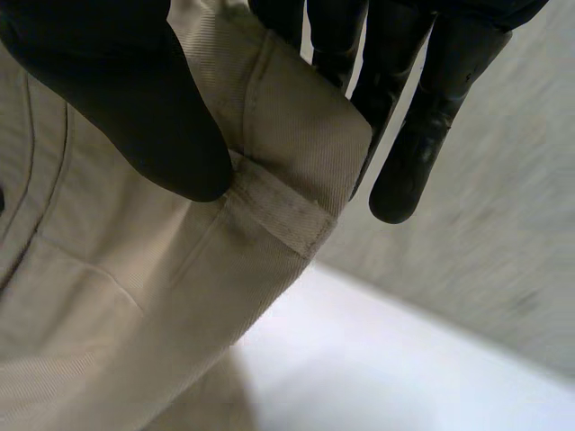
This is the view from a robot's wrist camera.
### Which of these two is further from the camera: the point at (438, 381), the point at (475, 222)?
point at (475, 222)

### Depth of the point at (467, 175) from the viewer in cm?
49.1

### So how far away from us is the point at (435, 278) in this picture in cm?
51.4

